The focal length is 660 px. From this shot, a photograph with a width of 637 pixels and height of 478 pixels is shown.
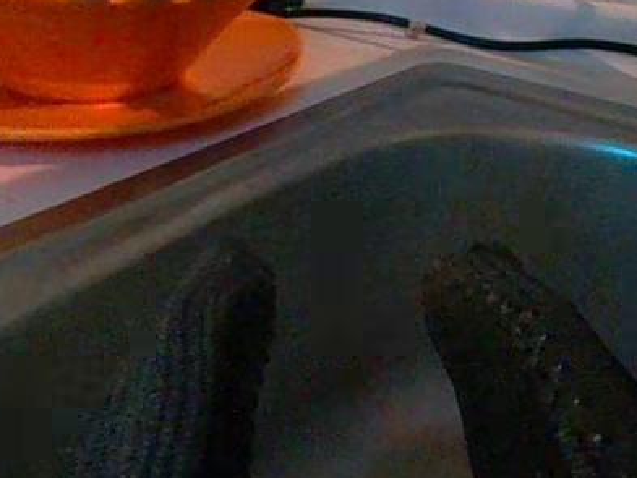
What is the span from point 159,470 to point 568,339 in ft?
0.151

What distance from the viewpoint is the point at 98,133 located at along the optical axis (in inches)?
9.59

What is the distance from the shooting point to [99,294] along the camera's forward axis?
0.196 meters

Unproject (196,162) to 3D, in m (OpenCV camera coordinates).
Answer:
(-0.048, -0.030, 0.254)

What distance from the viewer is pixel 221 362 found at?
0.072 m

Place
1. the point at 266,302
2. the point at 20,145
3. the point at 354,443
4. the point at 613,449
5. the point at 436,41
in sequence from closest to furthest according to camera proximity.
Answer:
1. the point at 613,449
2. the point at 266,302
3. the point at 20,145
4. the point at 354,443
5. the point at 436,41

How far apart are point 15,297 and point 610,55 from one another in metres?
0.329

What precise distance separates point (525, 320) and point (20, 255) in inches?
6.44

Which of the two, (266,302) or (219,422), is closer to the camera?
(219,422)

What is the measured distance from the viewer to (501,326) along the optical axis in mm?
80

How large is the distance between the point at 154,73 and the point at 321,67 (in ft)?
0.358

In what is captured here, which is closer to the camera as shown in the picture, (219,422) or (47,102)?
(219,422)

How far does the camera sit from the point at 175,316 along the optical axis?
0.253ft

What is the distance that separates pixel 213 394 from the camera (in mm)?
68

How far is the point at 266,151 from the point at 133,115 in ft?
0.197

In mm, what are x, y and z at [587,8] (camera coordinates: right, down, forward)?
(153, -131, 366)

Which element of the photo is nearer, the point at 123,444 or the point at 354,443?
the point at 123,444

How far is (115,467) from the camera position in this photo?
0.200 ft

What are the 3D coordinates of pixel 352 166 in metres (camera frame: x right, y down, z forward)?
(0.014, -0.032, 0.279)

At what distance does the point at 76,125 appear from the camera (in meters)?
0.257

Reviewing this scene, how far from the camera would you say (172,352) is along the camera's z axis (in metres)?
0.071

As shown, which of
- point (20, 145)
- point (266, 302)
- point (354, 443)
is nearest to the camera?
point (266, 302)

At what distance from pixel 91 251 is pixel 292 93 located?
158 millimetres
